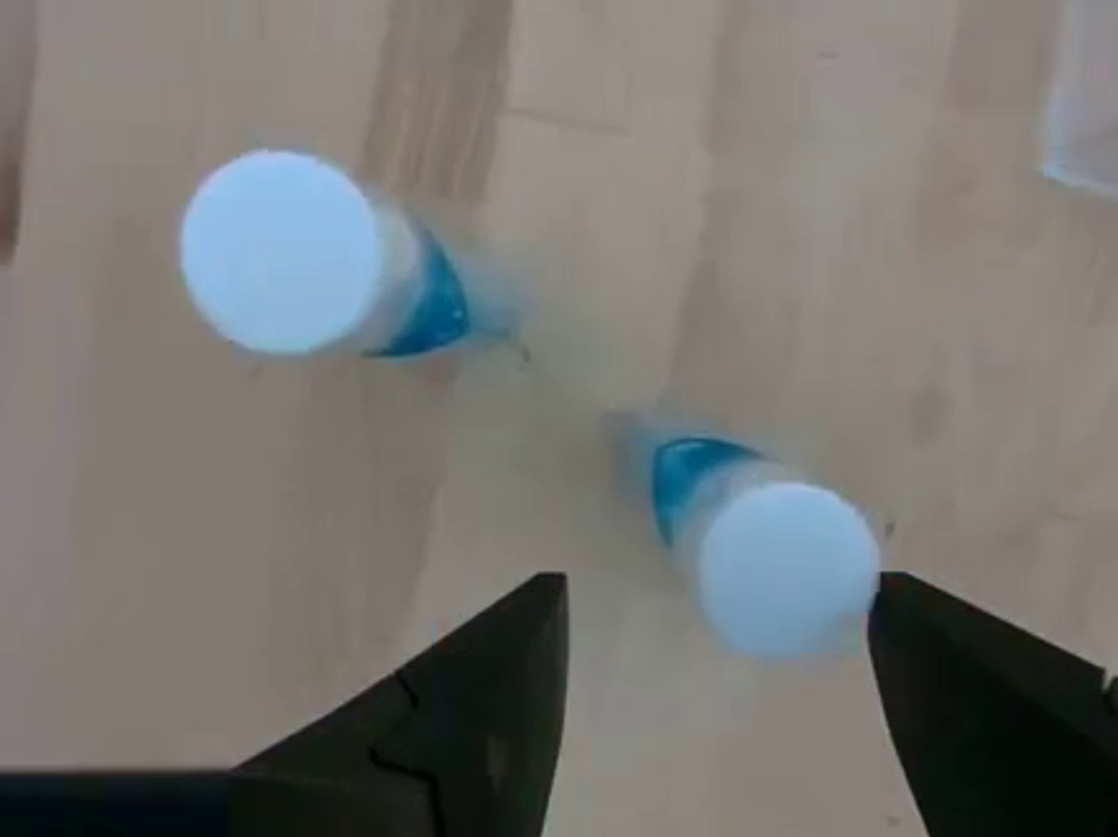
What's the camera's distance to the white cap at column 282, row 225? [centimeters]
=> ~8.9 cm
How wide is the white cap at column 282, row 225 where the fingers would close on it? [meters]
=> ~0.022 m
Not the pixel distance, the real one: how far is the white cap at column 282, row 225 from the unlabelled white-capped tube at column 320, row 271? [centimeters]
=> ~0.6 cm
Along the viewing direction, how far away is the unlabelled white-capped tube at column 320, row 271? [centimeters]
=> ~9.0 cm
